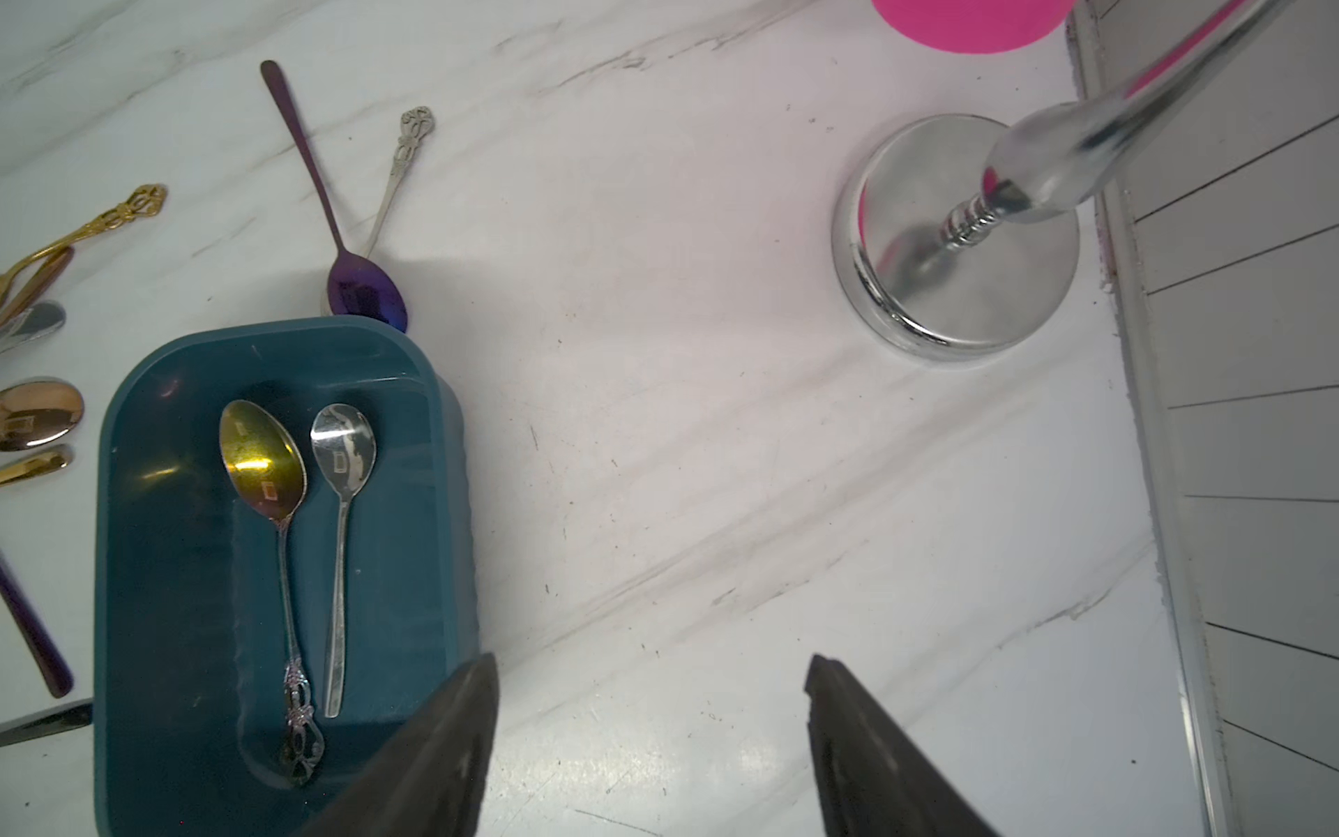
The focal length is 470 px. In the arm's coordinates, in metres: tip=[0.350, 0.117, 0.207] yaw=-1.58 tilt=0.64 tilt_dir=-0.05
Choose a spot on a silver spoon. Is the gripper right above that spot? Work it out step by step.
Silver spoon: pixel (341, 431)
Where the gripper would land: (644, 566)
Error right in the image ≈ -0.176 m
Error up in the image ≈ 0.072 m
Image right, in the arm's axes = (cos(yaw), sin(yaw)) = (cos(-1.58), sin(-1.58)) = (-0.009, -1.000)
Image up, in the arm's axes = (-sin(yaw), cos(yaw)) = (1.000, -0.009)
Move = error right × image right + error up × image up = -0.176 × (-0.009, -1.000) + 0.072 × (1.000, -0.009) = (0.074, 0.175) m
New position = tip + move = (0.350, 0.117) + (0.074, 0.175) = (0.424, 0.292) m
Distance to move = √(0.074² + 0.175²) = 0.190 m
Lined up (within 0.02 m)? 0.190 ≥ 0.02, so no
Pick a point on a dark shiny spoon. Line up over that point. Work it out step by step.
Dark shiny spoon: pixel (360, 289)
Where the gripper would land: (644, 566)
Error right in the image ≈ -0.174 m
Error up in the image ≈ 0.154 m
Image right, in the arm's axes = (cos(yaw), sin(yaw)) = (cos(-1.58), sin(-1.58)) = (-0.009, -1.000)
Image up, in the arm's axes = (-sin(yaw), cos(yaw)) = (1.000, -0.009)
Move = error right × image right + error up × image up = -0.174 × (-0.009, -1.000) + 0.154 × (1.000, -0.009) = (0.156, 0.173) m
New position = tip + move = (0.350, 0.117) + (0.156, 0.173) = (0.506, 0.290) m
Distance to move = √(0.156² + 0.173²) = 0.233 m
Lined up to begin with (within 0.02 m)? 0.233 ≥ 0.02, so no
